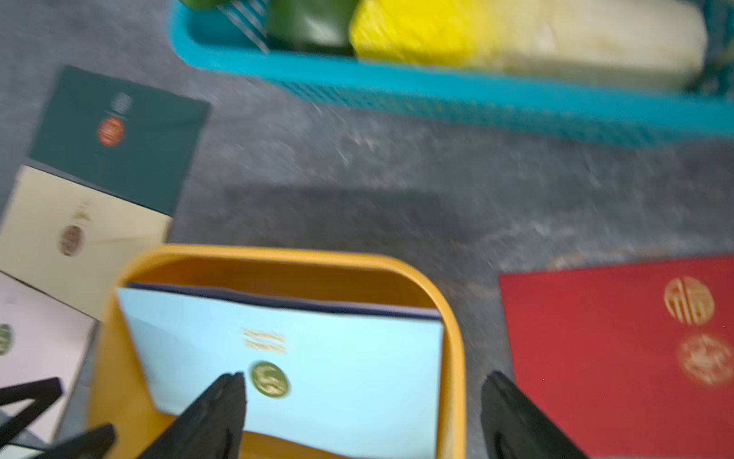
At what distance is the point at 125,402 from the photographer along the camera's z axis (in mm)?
230

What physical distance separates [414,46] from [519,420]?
167 millimetres

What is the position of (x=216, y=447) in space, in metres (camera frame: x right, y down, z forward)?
(-0.039, 0.052, 0.081)

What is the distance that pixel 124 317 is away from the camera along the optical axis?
22.4cm

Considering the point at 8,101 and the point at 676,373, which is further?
the point at 8,101

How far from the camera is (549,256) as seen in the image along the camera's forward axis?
0.731 ft

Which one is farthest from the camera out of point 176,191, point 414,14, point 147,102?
point 147,102

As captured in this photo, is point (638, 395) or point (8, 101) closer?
point (638, 395)

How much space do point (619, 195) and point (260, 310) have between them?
254 mm

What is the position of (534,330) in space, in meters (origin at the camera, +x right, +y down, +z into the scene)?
(0.117, 0.065, 0.220)

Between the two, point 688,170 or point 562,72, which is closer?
point 562,72

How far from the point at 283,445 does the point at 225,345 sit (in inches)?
3.57

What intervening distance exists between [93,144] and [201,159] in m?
0.143

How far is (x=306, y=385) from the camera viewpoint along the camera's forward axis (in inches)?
8.12

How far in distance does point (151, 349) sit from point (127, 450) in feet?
0.229

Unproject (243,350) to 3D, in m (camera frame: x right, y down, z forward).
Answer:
(-0.083, 0.075, 0.208)

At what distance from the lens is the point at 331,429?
0.218 metres

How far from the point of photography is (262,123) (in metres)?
0.285

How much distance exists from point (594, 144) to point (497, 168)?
0.225 feet

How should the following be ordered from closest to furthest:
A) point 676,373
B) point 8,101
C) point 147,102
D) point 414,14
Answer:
point 414,14
point 676,373
point 147,102
point 8,101

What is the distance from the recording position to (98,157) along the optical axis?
0.323 m

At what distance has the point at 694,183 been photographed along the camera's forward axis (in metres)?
0.208

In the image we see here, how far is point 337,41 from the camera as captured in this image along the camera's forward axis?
18.8cm
